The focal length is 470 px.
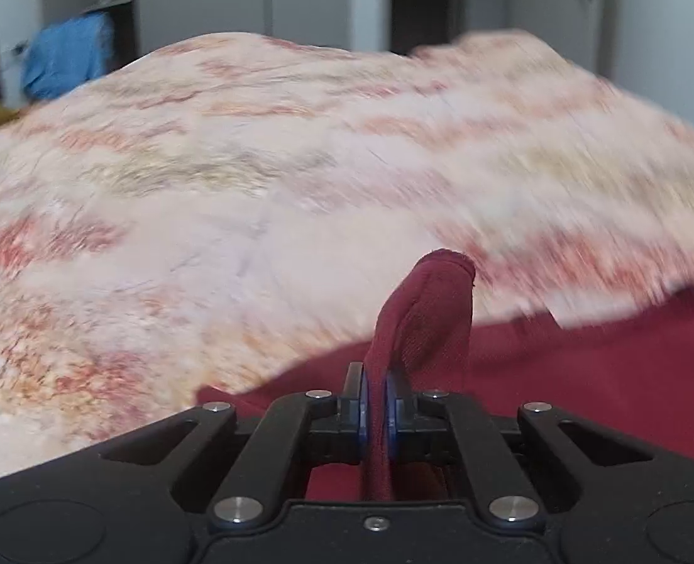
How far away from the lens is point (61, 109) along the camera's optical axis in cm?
92.8

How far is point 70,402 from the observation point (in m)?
0.228

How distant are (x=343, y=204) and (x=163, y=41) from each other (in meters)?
2.652

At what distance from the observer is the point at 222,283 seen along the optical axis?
1.118 feet

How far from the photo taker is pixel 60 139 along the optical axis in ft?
2.311

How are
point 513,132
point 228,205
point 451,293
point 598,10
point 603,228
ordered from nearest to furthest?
point 451,293, point 603,228, point 228,205, point 513,132, point 598,10

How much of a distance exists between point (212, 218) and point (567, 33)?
231.4 centimetres

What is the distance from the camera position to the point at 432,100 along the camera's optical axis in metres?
0.814

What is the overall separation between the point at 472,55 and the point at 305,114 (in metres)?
0.807

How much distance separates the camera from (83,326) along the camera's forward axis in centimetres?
28.3

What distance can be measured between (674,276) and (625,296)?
68 millimetres

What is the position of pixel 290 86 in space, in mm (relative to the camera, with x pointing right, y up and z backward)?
(-132, 436, -983)

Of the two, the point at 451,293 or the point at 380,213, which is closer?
the point at 451,293

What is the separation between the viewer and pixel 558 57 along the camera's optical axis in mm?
1059

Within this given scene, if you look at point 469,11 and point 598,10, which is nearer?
point 598,10

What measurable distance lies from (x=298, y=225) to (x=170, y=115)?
1.770 ft

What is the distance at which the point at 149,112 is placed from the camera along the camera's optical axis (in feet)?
2.701

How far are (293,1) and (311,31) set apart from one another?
219 millimetres

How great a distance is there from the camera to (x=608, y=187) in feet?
1.534

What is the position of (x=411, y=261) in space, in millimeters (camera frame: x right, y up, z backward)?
(50, 16, -360)

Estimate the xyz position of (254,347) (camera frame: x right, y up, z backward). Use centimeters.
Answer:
(-5.6, -4.0, -28.0)

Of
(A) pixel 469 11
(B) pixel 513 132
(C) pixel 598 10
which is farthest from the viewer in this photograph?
(A) pixel 469 11

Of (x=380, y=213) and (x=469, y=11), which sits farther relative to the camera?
(x=469, y=11)
